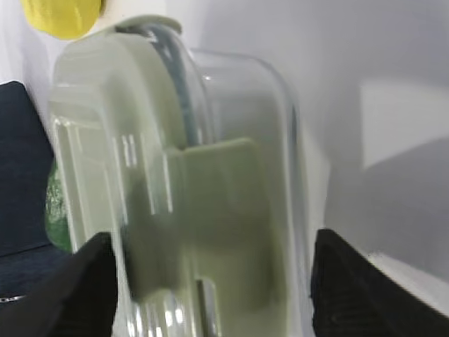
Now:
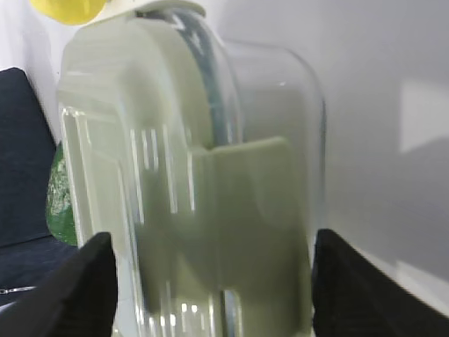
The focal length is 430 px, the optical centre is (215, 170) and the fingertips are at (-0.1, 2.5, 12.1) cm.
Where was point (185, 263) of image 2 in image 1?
[165, 257]
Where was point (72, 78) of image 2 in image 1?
[61, 90]
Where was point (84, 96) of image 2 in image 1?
[73, 106]
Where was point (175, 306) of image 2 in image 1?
[158, 299]
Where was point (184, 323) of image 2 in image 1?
[167, 314]
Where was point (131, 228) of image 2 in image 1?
[118, 228]
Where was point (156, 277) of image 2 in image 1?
[141, 273]
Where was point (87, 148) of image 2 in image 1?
[78, 155]
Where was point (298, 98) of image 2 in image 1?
[269, 103]
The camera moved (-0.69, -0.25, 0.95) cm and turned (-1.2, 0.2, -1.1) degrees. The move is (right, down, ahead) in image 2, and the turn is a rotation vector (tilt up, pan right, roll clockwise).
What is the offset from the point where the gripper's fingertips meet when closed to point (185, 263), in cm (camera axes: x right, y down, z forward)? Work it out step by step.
In image 1: (165, 257)
Lens distortion: small
Without the rotation = (165, 257) rotated by (1.2, -0.2, 1.1) degrees = (162, 247)
Parallax in x = 162 − 185 = -23 px
Pixels from centre = 162 − 215 = -53 px
Depth = (focal length × move right − pixels from centre × move ahead) / parallax = (430 × (-0.69) − (-53) × 0.95) / (-23) = (-296.7 − (-50.35)) / (-23) = -246.35 / (-23) = 10.7 cm
Right of the camera = (x − centre x) × depth / focal length = (185 − 215) × 10.7 / 430 = -0.7 cm
Down from the camera = (y − centre y) × depth / focal length = (263 − 170) × 10.7 / 430 = 2.3 cm
Offset = (right, down, depth) − fingertips = (-0.7, 2.3, 10.7) − (-0.1, 2.5, 12.1) = (-0.6, -0.2, -1.4) cm
Would the fingertips close on that exact spot? yes
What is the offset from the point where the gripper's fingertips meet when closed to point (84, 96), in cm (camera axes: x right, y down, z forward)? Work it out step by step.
In image 1: (73, 106)
Lens distortion: small
Without the rotation = (73, 106) rotated by (1.2, -0.2, 1.1) degrees = (72, 94)
Parallax in x = 72 − 84 = -12 px
Pixels from centre = 72 − 215 = -143 px
Depth = (focal length × move right − pixels from centre × move ahead) / parallax = (430 × (-0.69) − (-143) × 0.95) / (-12) = (-296.7 − (-135.85)) / (-12) = -160.85 / (-12) = 13.4 cm
Right of the camera = (x − centre x) × depth / focal length = (84 − 215) × 13.4 / 430 = -4.1 cm
Down from the camera = (y − centre y) × depth / focal length = (96 − 170) × 13.4 / 430 = -2.3 cm
Offset = (right, down, depth) − fingertips = (-4.1, -2.3, 13.4) − (-0.1, 2.5, 12.1) = (-4.0, -4.8, 1.3) cm
Would the fingertips close on that exact spot? no
